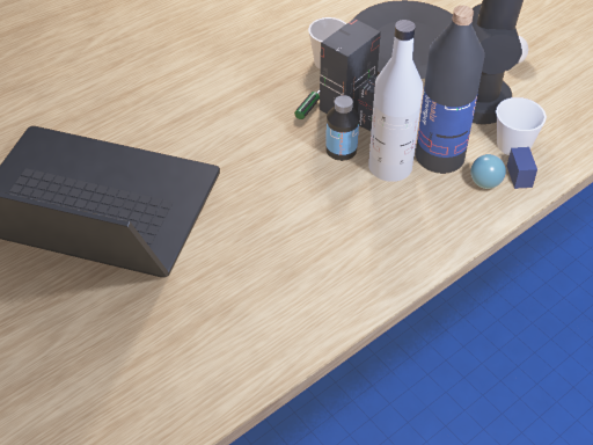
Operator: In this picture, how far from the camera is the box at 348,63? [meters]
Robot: 1.53 meters.
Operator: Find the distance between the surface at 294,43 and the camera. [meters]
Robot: 1.79 meters.
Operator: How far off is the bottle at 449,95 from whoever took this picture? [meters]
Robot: 1.42 meters.
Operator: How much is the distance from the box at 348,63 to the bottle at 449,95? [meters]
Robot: 0.20 meters.
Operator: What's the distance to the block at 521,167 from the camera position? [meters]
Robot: 1.50 meters.
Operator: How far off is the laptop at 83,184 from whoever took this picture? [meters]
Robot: 1.52 meters.
